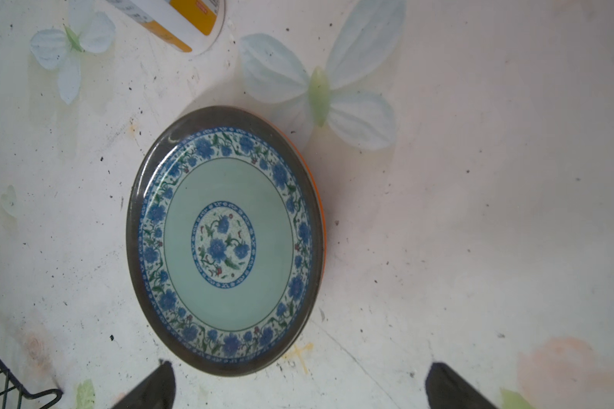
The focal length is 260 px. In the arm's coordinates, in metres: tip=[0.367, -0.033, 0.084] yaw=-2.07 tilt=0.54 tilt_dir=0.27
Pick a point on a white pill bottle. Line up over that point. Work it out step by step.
White pill bottle: pixel (181, 12)
Going straight down, the gripper lands at: (343, 305)
Error right in the picture ≈ -0.090 m
Error up in the picture ≈ 0.164 m
Picture right, in the arm's axes = (cos(yaw), sin(yaw)) = (cos(-2.07), sin(-2.07)) = (-0.479, -0.878)
Picture up, in the arm's axes = (-sin(yaw), cos(yaw)) = (0.878, -0.479)
Move = error right · picture right + error up · picture up = -0.090 · (-0.479, -0.878) + 0.164 · (0.878, -0.479) = (0.187, 0.000) m
Goal = tip + move = (0.367, -0.033) + (0.187, 0.000) = (0.554, -0.033) m
Length of the move = √(0.187² + 0.000²) = 0.187 m
Already lined up (within 0.02 m)? 0.187 ≥ 0.02, so no
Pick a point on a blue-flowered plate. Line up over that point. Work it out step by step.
Blue-flowered plate: pixel (225, 224)
Going straight down, the gripper lands at: (343, 305)
Error right in the picture ≈ -0.075 m
Error up in the picture ≈ 0.048 m
Picture right, in the arm's axes = (cos(yaw), sin(yaw)) = (cos(-2.07), sin(-2.07)) = (-0.479, -0.878)
Picture up, in the arm's axes = (-sin(yaw), cos(yaw)) = (0.878, -0.479)
Move = error right · picture right + error up · picture up = -0.075 · (-0.479, -0.878) + 0.048 · (0.878, -0.479) = (0.078, 0.043) m
Goal = tip + move = (0.367, -0.033) + (0.078, 0.043) = (0.445, 0.010) m
Length of the move = √(0.078² + 0.043²) = 0.089 m
Already lined up (within 0.02 m)? 0.089 ≥ 0.02, so no
